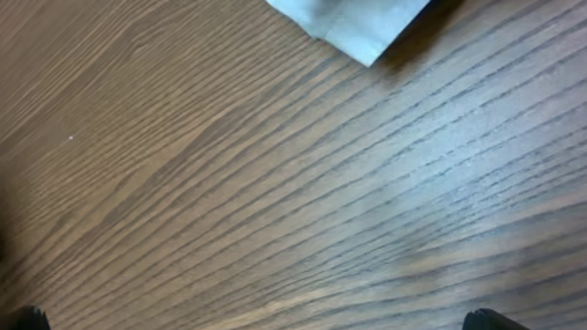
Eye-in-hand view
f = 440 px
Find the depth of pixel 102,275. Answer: Pixel 102,275 sits about 12.5 in away.
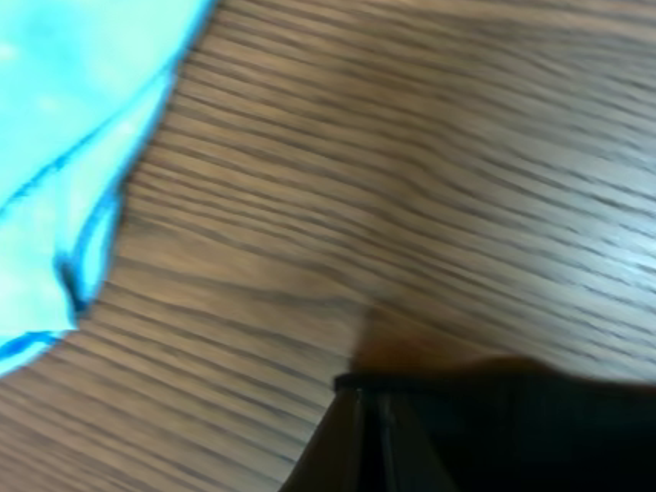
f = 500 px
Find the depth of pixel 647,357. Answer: Pixel 647,357 sits about 4.7 in away.
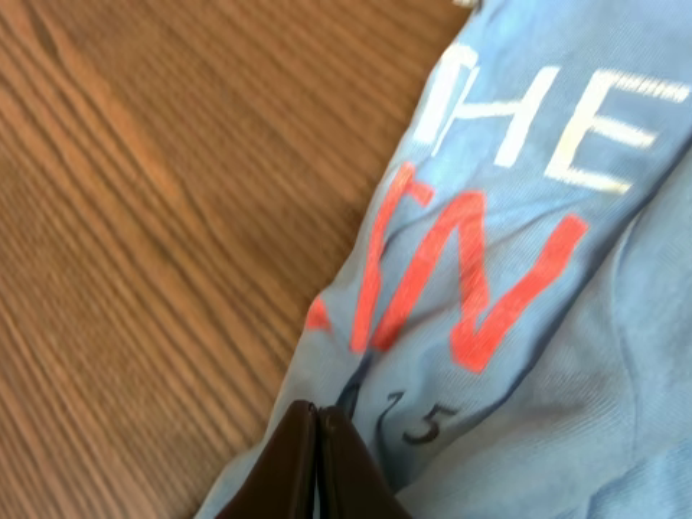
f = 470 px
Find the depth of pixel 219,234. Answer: Pixel 219,234 sits about 6.0 in away.
